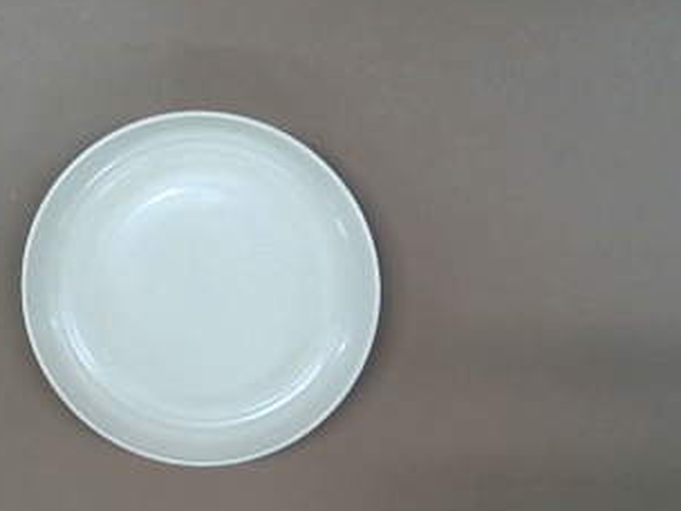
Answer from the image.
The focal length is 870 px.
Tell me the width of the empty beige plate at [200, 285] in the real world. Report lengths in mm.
200 mm
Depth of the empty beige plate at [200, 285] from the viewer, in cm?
50 cm
